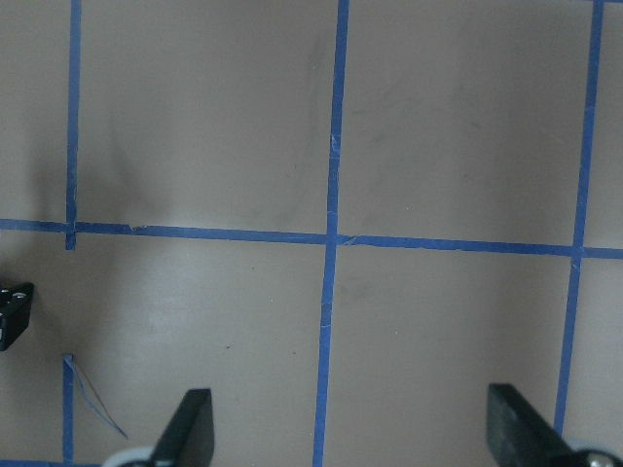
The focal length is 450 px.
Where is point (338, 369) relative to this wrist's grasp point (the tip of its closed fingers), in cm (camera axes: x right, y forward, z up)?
(1.2, 28.2, -7.5)

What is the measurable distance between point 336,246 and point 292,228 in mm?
45

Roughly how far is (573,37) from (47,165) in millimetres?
506

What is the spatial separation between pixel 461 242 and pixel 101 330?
356 millimetres

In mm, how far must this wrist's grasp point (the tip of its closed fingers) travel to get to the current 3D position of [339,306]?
277

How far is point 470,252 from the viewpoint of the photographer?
43.5 centimetres

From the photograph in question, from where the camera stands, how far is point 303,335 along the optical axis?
439mm

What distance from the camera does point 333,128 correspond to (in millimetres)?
423

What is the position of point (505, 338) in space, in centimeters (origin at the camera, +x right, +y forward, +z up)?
(18.8, 44.3, -10.2)

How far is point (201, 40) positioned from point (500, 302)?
0.375 metres

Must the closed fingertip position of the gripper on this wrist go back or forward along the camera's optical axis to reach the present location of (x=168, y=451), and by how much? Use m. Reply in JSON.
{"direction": "back", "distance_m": 0.050}

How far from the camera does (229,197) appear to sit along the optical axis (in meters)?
0.427

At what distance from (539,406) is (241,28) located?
464 millimetres

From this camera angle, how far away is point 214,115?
0.420m

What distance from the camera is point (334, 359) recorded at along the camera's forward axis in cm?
44.1

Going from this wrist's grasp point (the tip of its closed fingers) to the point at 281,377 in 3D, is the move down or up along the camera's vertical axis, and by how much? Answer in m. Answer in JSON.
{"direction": "down", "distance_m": 0.082}

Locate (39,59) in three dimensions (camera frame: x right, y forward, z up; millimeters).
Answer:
(-252, 413, 160)

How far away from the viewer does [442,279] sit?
43.7 cm

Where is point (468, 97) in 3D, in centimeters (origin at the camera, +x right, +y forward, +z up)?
(14.5, 42.3, 12.7)

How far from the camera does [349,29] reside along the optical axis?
416 mm

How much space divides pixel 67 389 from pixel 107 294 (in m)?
0.103

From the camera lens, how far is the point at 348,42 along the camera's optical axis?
41.7 cm
